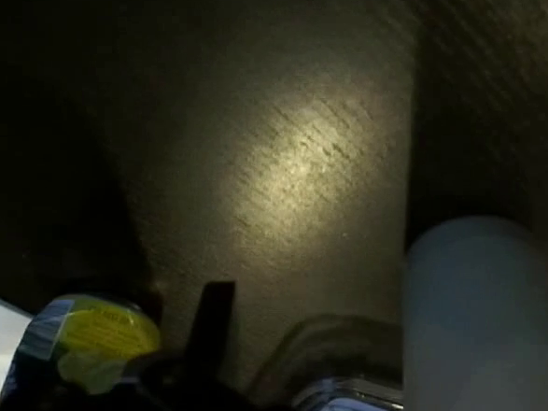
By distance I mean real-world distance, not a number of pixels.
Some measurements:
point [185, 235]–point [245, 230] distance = 3 cm
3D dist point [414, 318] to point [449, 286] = 2 cm
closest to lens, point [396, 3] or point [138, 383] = point [138, 383]
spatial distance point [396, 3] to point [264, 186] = 9 cm
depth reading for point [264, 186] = 29 cm
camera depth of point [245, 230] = 30 cm
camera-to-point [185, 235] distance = 31 cm
